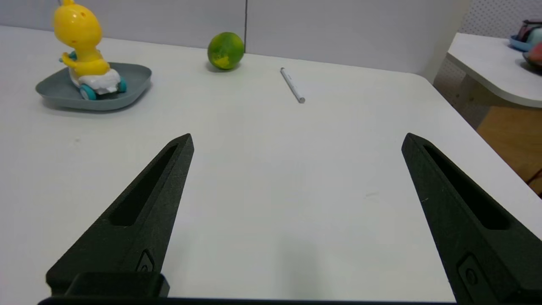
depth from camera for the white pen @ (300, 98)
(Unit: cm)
~45.0 cm
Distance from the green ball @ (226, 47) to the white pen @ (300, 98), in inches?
~6.6 in
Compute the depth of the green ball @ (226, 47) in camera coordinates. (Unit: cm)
~49.2 cm
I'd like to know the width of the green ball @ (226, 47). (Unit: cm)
~6.1 cm
